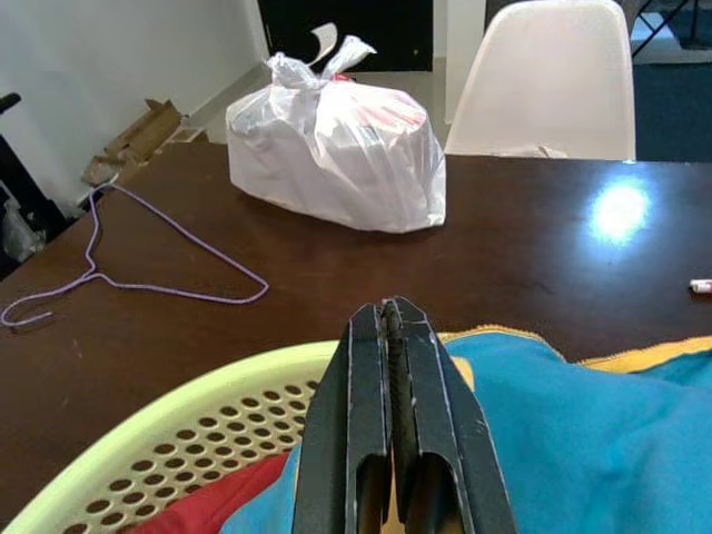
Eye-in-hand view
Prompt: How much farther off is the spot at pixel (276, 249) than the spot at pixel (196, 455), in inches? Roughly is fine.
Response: 9

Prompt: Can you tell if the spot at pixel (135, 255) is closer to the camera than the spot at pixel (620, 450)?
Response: No

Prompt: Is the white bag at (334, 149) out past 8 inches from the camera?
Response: Yes

